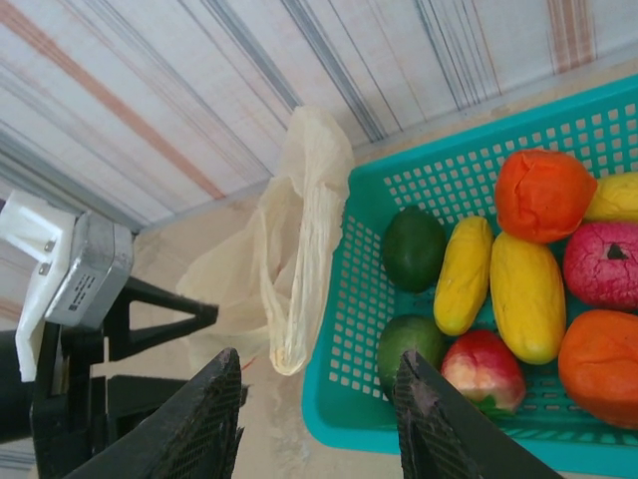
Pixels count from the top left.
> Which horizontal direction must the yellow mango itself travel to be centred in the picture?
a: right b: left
b: left
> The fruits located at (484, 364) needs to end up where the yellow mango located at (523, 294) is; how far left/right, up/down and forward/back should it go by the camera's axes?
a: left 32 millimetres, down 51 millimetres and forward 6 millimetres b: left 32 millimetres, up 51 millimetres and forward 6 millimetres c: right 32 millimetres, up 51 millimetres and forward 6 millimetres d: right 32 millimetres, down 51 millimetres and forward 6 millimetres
c: right 32 millimetres, up 51 millimetres and forward 6 millimetres
